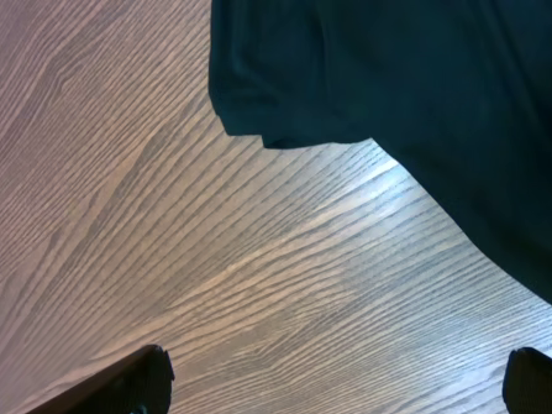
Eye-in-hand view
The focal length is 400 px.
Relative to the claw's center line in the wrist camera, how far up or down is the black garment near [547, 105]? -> 3.7 centimeters up
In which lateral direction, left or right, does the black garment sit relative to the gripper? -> Right
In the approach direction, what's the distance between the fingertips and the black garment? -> Around 15.8 centimeters
